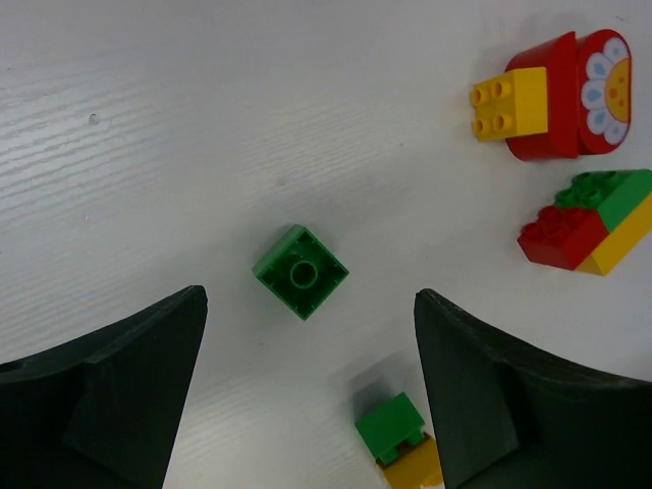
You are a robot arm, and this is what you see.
Operator: Would light from a torch held at the yellow brick located at (510, 102) have to travel right or left across the picture to reach the green brick located at (300, 270)?
[A] left
[B] right
Robot: [A]
Operator: If the green lego located at (394, 423) is pushed straight away from the yellow brick located at (510, 102), which way does the green lego located at (394, 423) slide in the image, right or left?
[A] left
[B] right
Robot: [A]
Operator: If you crop this photo from the top edge downward, is the green lego located at (394, 423) the last of the two to be cut away, compared with the yellow brick located at (510, 102)?
[A] yes
[B] no
Robot: [A]
Operator: Someone told to hand over the right one of the square red studded plastic brick located at (564, 234) and the green lego located at (394, 423), as seen in this photo, gives the square red studded plastic brick located at (564, 234). Was that wrong?
[A] yes
[B] no
Robot: [B]
Operator: A gripper sweeps horizontally across the image from the right edge to the left edge. Which does it pass first, the green brick located at (300, 270) or the square red studded plastic brick located at (564, 234)?
[A] the green brick
[B] the square red studded plastic brick
Robot: [B]
